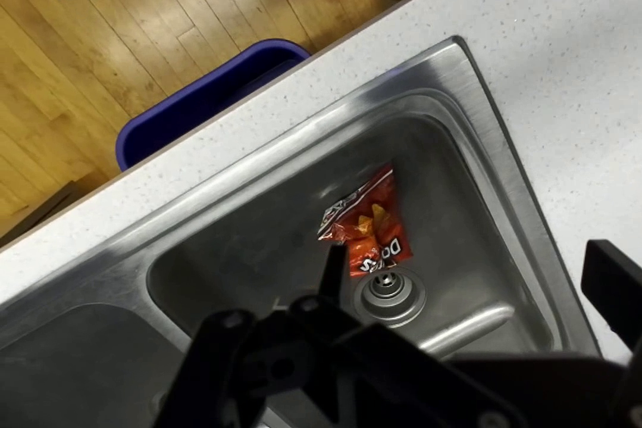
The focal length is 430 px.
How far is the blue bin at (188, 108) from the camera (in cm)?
72.8
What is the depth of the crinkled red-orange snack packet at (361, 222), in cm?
56.6
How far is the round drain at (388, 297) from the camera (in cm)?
68.4
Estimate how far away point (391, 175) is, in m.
0.547
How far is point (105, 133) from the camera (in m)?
1.204
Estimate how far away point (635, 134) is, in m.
0.458
